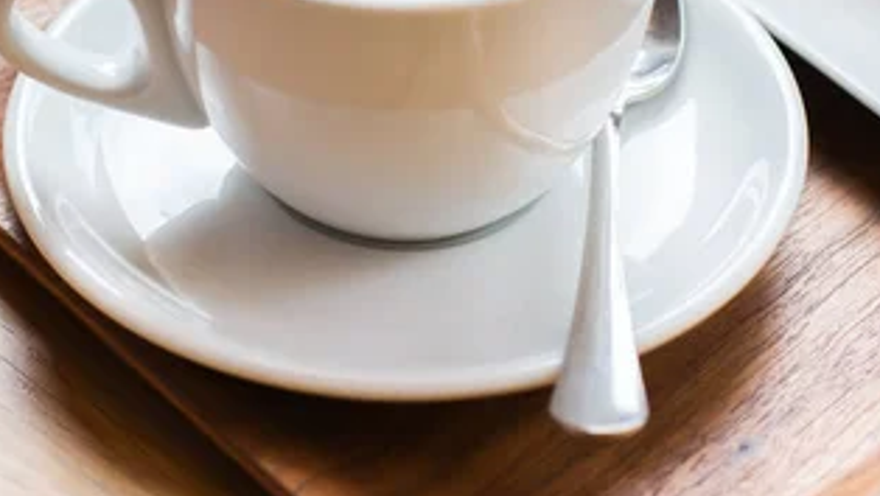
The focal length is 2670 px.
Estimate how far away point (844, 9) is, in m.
0.58
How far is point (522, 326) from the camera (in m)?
0.47
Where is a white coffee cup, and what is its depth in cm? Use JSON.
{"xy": [360, 57], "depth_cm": 45.9}
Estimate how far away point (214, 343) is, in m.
0.47
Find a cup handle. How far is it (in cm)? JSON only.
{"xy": [79, 65], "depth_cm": 50.6}
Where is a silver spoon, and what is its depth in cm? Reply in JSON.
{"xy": [601, 270], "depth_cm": 47.3}
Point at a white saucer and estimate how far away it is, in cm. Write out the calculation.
Pixel: (404, 301)
Edge pixels: (46, 250), (791, 211)
Size in pixels = √((791 − 46)² + (250 − 211)²) = 746 px
Real size ≈ 13.8 cm
Depth = focal length × real size / size in pixels = 2670 × 13.8 / 746 = 49.4 cm
